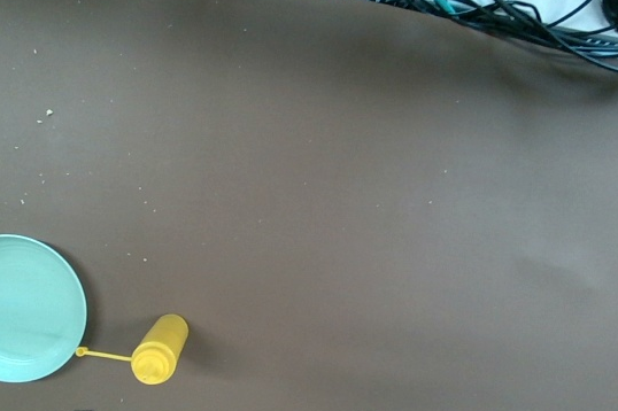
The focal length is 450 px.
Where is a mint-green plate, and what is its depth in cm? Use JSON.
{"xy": [9, 297], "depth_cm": 59.9}
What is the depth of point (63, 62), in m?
0.574
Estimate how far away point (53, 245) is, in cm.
59.7
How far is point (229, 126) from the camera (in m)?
0.587
